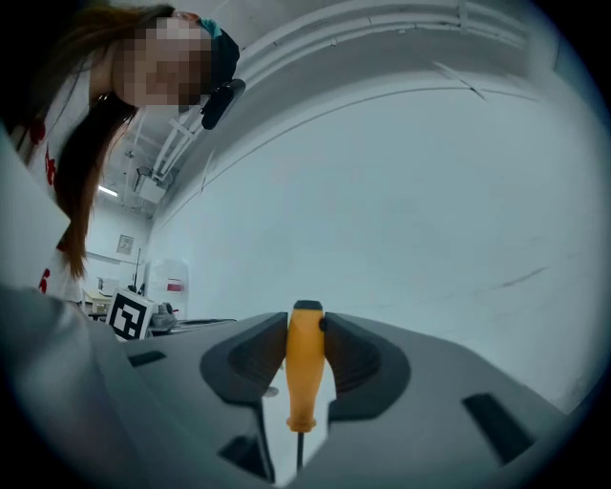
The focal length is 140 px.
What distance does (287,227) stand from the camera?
2.028 feet

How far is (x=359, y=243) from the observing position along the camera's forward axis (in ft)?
1.52

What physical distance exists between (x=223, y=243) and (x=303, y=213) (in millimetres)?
557

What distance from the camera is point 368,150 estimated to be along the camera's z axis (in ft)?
1.74

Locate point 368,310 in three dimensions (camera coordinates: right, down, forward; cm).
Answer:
(19.4, 21.2, 39.5)

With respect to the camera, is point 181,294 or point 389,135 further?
point 181,294

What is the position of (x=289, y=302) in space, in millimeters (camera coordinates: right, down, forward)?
(-59, 232, 524)

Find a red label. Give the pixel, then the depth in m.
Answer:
(173, 286), 0.852 m

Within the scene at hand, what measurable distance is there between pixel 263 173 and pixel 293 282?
2.215 feet

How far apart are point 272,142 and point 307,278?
93.2cm

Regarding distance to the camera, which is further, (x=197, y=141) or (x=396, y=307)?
(x=197, y=141)

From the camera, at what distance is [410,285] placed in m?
0.36

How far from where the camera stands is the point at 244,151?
1.04 m

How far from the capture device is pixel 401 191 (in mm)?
434

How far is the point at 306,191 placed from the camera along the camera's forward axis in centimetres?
62.3

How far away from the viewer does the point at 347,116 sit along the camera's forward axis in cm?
64.0

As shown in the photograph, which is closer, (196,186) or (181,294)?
(181,294)

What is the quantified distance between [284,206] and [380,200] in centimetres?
40.8
